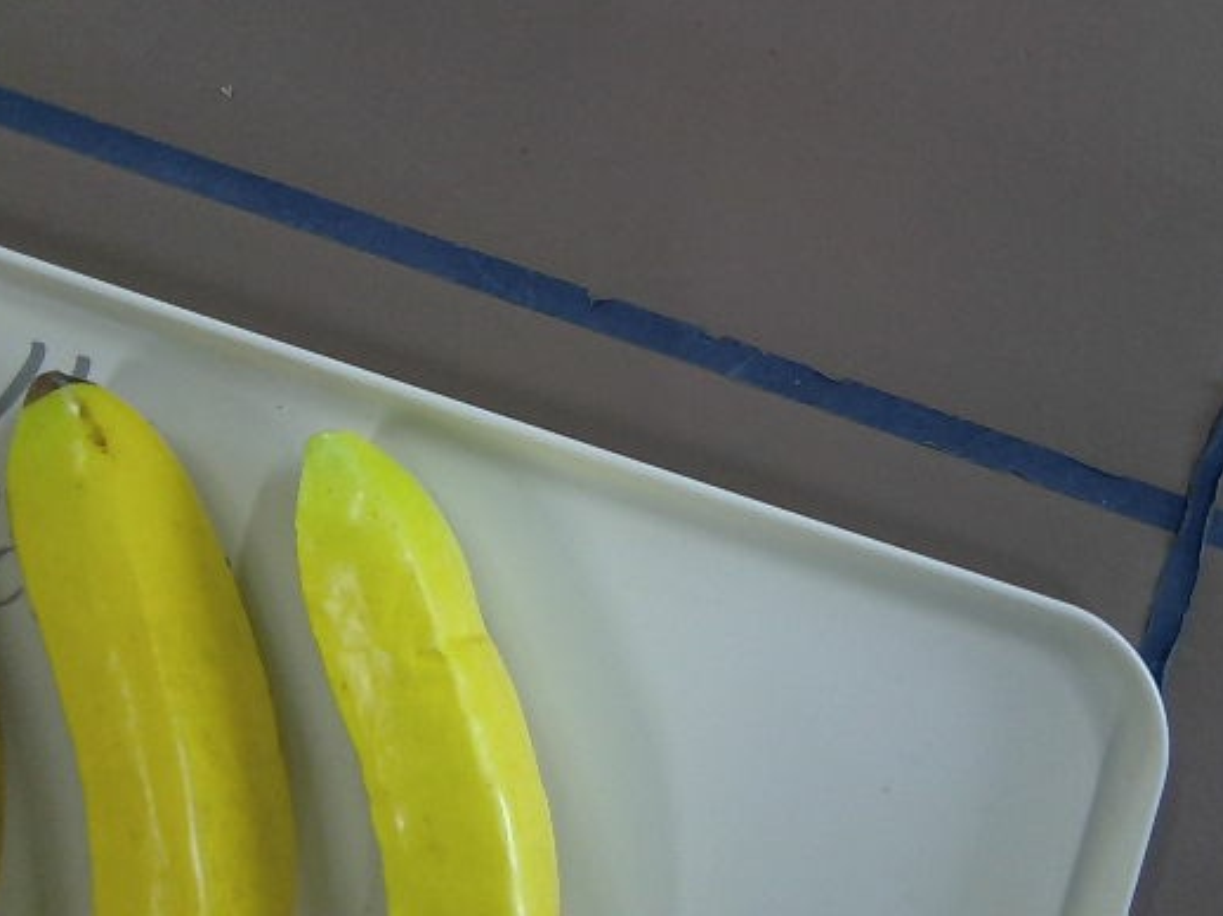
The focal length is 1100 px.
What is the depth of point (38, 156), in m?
0.283
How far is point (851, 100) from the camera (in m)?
0.292
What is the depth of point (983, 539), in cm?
28.2
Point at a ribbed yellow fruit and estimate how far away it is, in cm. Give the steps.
Position in the image: (423, 690)
Opposite edges: (339, 701), (498, 657)
Apparent size = sqrt((498 - 339)**2 + (701 - 657)**2) = 165 px
Actual size ~ 3.6 cm
Depth = focal length * actual size / apparent size = 1100 * 3.6 / 165 = 24.0 cm
